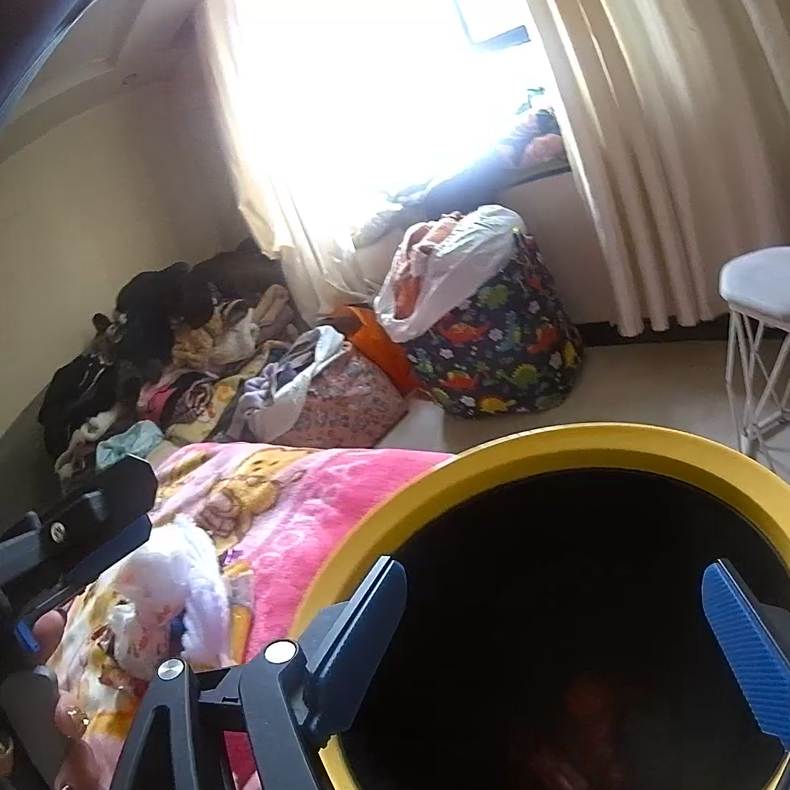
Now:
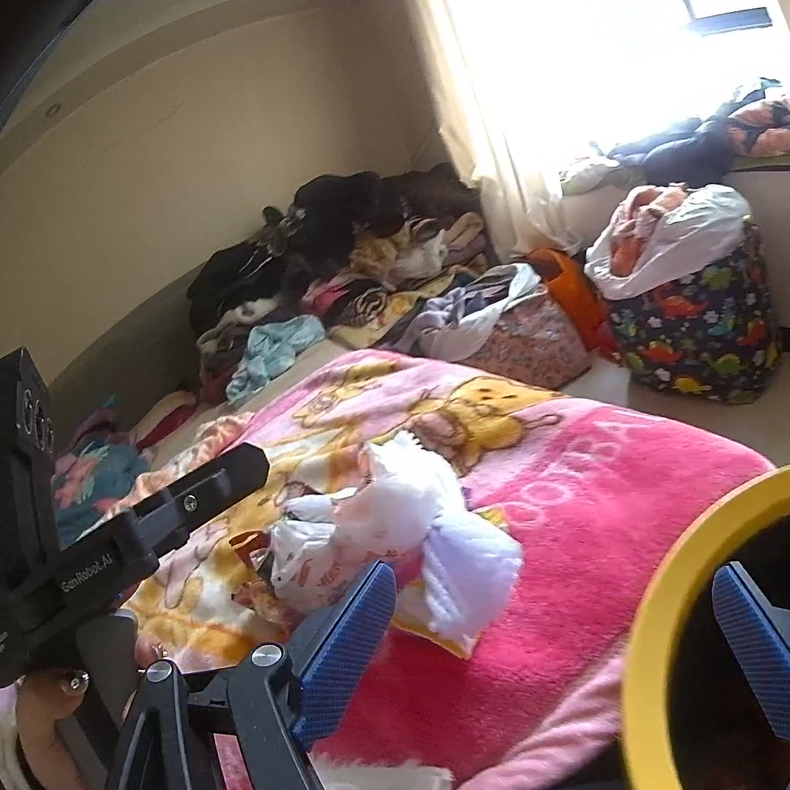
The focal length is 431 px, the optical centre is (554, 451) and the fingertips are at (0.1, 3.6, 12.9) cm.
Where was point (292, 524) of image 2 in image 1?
[119, 608]
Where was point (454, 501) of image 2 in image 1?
[208, 561]
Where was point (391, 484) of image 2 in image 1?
[144, 555]
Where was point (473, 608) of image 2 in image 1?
[212, 644]
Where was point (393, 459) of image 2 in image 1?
[157, 536]
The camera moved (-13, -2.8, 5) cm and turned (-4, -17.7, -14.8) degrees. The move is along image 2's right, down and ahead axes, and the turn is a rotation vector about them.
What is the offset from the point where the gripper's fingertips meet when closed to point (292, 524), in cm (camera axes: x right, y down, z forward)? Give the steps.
Match in image 1: (119, 608)
Lens distortion: too large to triangulate
Depth ~ 27.7 cm
Right of the camera ~ -19.7 cm
Down from the camera ~ 5.5 cm
Offset = (right, down, depth) - fingertips = (-19.7, 5.5, 27.7) - (0.1, 3.6, 12.9) = (-19.8, 1.9, 14.8) cm
Between the fingers? no
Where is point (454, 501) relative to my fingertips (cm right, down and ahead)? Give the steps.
Match in image 1: (208, 561)
Lens distortion: too large to triangulate
Depth ~ 26.6 cm
Right of the camera ~ -6.3 cm
Down from the camera ~ 3.2 cm
Offset = (right, down, depth) - fingertips = (-6.3, 3.2, 26.6) - (0.1, 3.6, 12.9) = (-6.4, -0.4, 13.7) cm
Between the fingers? no
